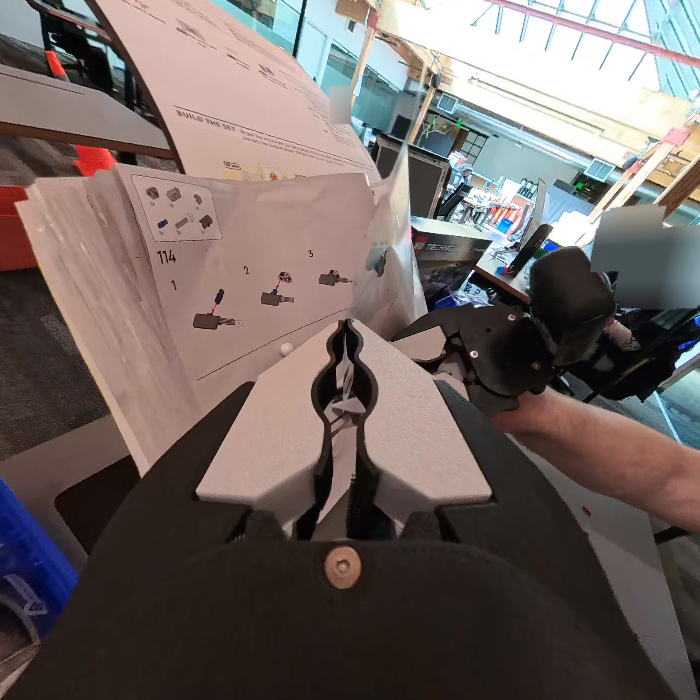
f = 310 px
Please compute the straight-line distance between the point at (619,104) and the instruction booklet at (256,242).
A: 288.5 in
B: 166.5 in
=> A
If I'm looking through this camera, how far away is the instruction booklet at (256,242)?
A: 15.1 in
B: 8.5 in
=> B
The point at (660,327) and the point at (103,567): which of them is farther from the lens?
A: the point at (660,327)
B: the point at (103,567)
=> A
